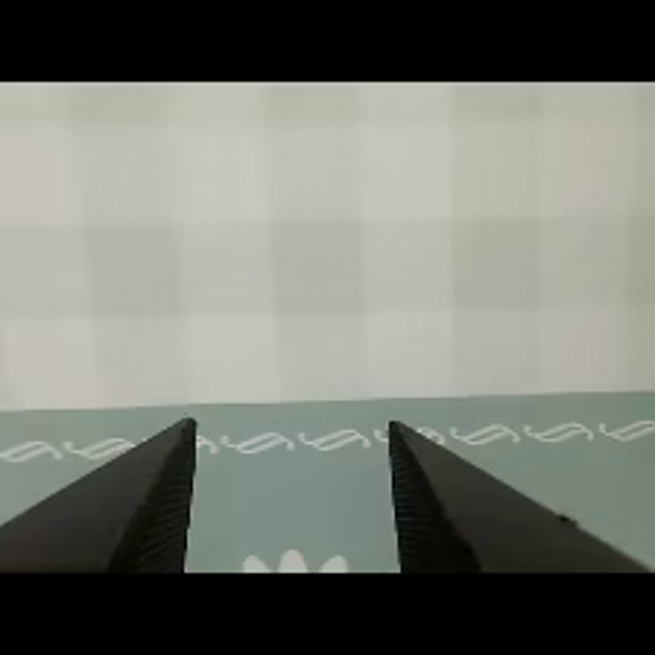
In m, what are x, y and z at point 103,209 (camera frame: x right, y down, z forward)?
(-0.084, -0.055, 0.295)

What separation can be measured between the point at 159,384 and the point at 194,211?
0.255 feet

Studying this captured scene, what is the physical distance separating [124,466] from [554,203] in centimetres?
25.9

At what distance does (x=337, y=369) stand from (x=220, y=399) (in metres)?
0.054

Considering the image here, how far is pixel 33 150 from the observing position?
11.33 inches

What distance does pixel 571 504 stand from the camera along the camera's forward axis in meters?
0.334

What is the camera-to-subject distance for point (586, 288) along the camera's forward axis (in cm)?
31.3

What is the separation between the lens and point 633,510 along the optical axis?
0.336m

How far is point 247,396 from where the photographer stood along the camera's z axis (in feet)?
1.035

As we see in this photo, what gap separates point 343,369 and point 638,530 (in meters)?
0.165

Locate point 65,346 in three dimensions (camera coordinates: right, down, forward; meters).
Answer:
(-0.104, 0.003, 0.307)

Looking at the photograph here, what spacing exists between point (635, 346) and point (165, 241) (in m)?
0.216

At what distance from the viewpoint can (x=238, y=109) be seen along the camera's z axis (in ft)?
0.948

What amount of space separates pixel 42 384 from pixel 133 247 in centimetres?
7.4

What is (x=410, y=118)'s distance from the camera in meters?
0.294

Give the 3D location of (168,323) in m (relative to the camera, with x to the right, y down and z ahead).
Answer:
(-0.060, -0.007, 0.307)

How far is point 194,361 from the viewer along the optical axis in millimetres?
311

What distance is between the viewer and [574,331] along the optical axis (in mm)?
317
